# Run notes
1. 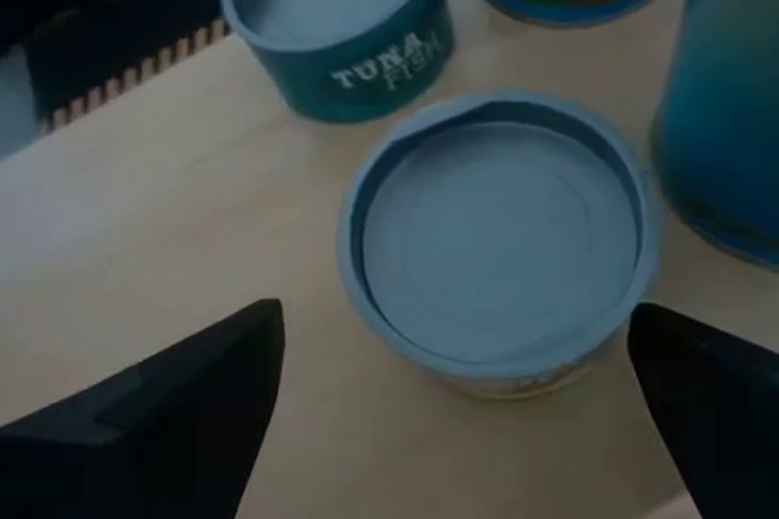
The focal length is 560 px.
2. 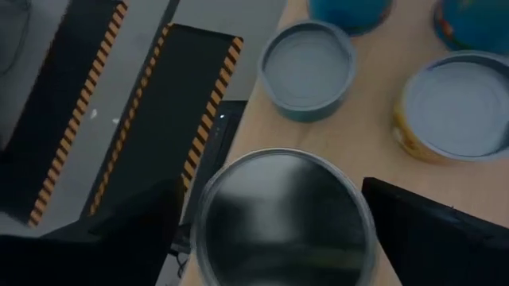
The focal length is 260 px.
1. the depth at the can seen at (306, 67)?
0.176 meters
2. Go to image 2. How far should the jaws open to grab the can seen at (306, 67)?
0.064 meters
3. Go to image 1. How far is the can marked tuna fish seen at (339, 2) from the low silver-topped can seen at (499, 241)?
0.093 meters
